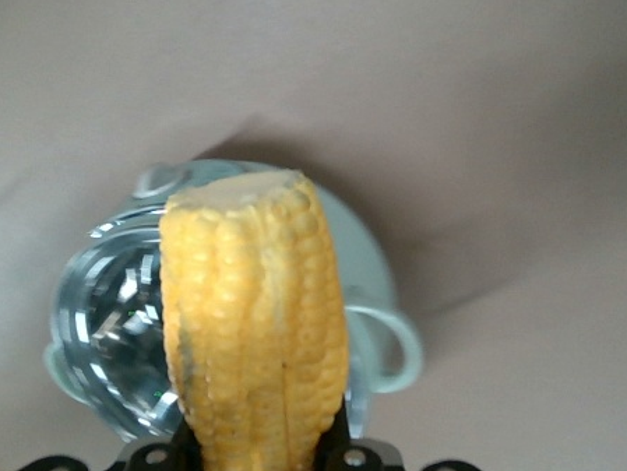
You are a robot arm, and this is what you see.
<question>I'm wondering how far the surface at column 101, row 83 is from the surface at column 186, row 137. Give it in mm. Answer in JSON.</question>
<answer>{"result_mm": 85}</answer>
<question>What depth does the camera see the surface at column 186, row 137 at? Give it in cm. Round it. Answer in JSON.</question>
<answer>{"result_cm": 45}</answer>
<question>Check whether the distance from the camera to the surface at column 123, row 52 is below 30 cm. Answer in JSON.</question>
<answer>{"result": false}</answer>
